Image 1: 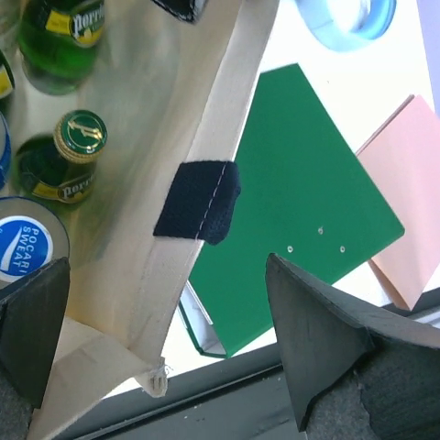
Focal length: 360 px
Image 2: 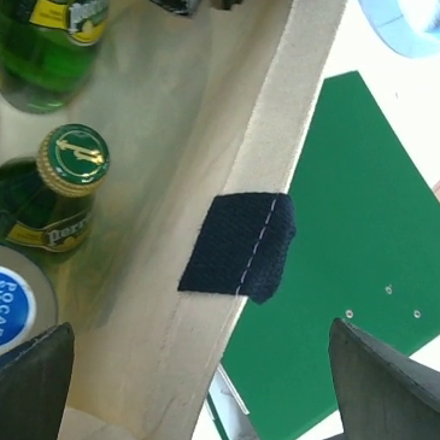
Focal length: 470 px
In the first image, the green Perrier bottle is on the left.
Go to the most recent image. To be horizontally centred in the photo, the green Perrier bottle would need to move right.
